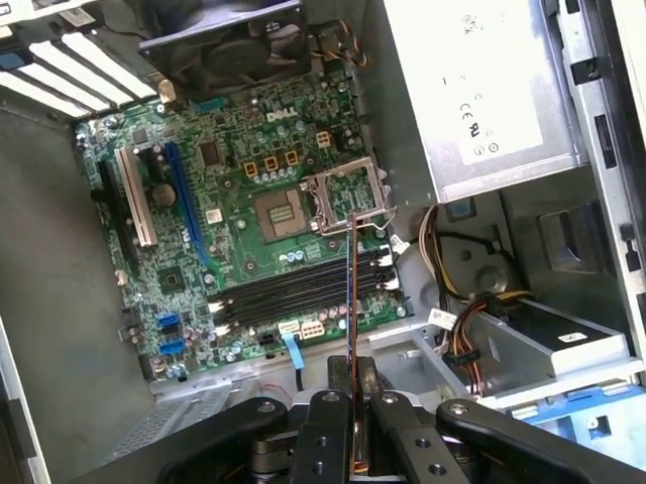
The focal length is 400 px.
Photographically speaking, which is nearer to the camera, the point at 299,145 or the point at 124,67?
the point at 124,67

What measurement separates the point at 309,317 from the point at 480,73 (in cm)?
23.3

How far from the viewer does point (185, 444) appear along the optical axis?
0.296 ft

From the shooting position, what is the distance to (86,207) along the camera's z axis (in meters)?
0.346

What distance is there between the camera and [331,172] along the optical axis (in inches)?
13.38

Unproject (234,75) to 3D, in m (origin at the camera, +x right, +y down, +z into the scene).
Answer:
(-0.061, -0.118, 0.273)

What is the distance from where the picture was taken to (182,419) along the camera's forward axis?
30.7 centimetres

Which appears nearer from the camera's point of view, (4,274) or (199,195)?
(4,274)

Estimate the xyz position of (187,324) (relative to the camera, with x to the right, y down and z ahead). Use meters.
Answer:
(-0.123, 0.070, 0.358)

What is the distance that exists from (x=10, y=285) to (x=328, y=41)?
0.271 m

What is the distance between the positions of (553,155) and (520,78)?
0.044 metres

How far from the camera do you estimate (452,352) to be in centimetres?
33.3

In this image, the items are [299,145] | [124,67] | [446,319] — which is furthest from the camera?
[299,145]

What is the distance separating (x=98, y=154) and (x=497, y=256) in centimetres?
37.0

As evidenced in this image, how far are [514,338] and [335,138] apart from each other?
0.211 m

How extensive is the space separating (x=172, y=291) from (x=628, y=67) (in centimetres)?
35.1

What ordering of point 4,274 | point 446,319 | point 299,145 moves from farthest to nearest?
point 299,145 > point 446,319 > point 4,274

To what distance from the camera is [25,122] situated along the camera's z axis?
301 millimetres

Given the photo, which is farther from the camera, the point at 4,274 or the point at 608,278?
the point at 4,274

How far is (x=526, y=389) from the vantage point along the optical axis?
0.681 feet

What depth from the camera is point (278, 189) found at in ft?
1.151

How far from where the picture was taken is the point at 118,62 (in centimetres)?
27.8

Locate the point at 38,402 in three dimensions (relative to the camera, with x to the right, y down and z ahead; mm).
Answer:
(-175, 96, 243)
